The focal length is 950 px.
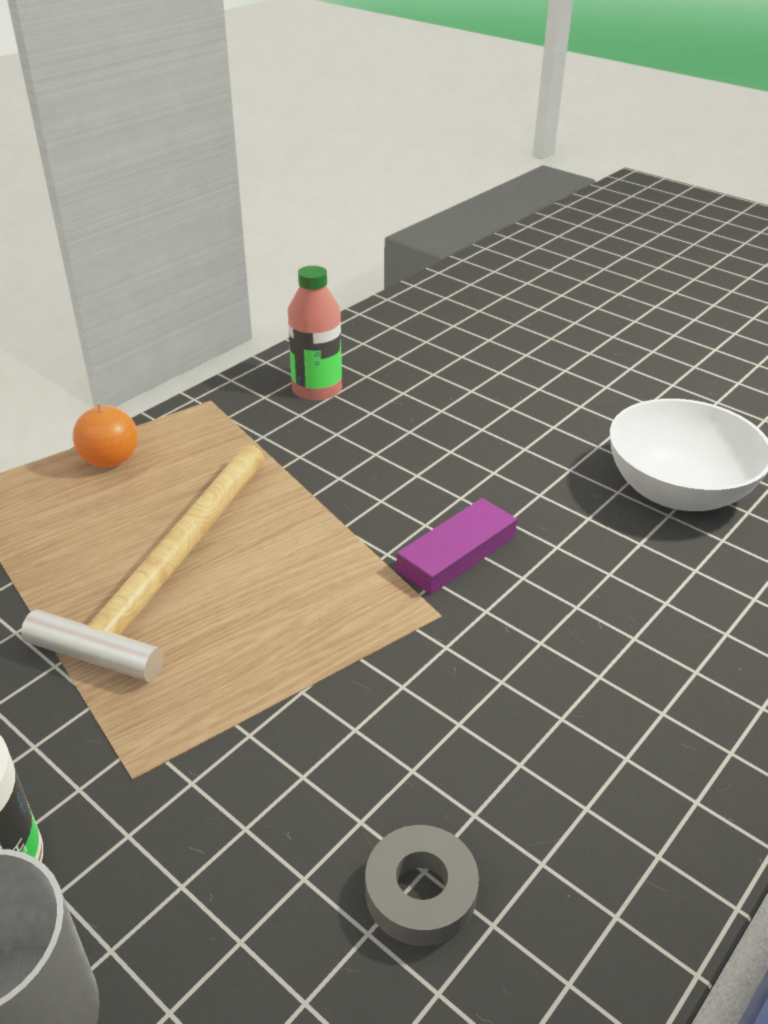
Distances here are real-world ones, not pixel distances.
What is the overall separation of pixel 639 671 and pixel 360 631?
0.220m

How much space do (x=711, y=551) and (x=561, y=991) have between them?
42.9 cm

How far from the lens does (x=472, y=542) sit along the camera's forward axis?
819 millimetres

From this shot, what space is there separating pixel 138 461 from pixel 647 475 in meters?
0.488

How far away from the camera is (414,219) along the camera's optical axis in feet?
10.862

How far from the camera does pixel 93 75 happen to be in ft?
6.365

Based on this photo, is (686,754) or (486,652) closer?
(686,754)

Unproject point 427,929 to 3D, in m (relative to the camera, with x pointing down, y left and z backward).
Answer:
(0.244, -0.025, -0.553)

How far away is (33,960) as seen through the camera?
0.552 meters

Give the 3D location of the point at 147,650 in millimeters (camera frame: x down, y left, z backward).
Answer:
(104, 177, -710)

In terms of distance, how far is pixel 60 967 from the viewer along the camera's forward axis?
18.50 inches

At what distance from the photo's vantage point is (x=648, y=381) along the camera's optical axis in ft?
3.519

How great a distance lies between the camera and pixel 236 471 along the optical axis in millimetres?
889

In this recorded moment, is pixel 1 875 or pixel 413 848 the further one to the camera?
pixel 413 848

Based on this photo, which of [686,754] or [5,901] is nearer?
[5,901]

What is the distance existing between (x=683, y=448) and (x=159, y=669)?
0.552 m

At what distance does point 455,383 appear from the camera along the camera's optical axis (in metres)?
1.065
